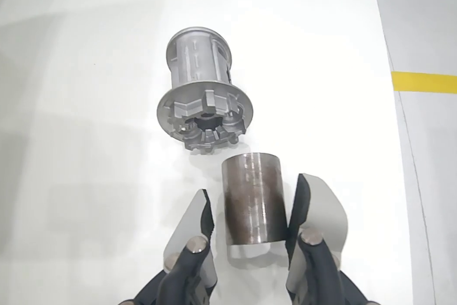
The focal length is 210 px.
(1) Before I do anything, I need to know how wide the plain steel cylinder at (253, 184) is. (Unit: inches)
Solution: 1.2 inches
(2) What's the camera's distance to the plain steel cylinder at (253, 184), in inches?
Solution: 4.3 inches
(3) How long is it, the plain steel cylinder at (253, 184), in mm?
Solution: 47 millimeters
